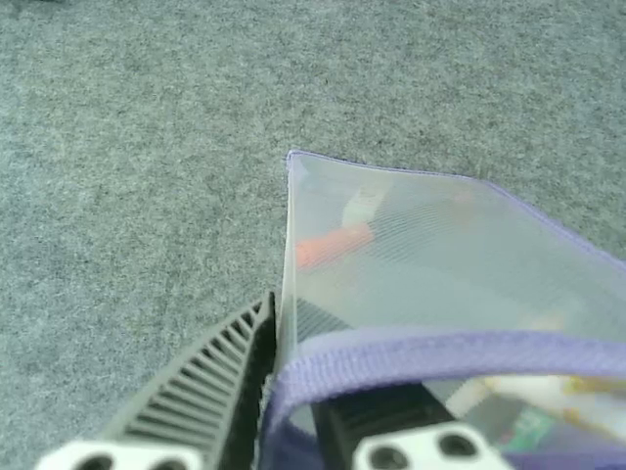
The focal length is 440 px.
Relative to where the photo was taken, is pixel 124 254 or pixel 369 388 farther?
pixel 124 254

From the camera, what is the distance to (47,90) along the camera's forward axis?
29.8cm

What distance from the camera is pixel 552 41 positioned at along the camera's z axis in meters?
0.336

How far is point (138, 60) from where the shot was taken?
1.015 ft

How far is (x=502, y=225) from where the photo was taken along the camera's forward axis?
0.268 m

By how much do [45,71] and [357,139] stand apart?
0.716 ft

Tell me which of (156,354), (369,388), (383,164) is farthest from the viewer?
(383,164)

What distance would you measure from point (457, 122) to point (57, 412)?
301 mm

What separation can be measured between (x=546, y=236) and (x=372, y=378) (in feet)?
0.747

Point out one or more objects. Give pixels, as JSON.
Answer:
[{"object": "pouch", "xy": [421, 255]}]

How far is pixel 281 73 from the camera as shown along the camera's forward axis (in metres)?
0.313

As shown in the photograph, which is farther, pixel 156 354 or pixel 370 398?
pixel 156 354

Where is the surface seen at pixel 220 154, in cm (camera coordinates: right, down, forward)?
(-5.9, -5.3, 28.9)

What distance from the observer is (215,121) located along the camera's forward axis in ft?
0.974

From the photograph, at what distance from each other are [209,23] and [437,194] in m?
0.206

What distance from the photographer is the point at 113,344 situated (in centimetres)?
24.8

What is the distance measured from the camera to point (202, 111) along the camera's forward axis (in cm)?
29.9

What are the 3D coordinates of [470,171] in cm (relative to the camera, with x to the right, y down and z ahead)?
(10.7, -4.2, 29.6)
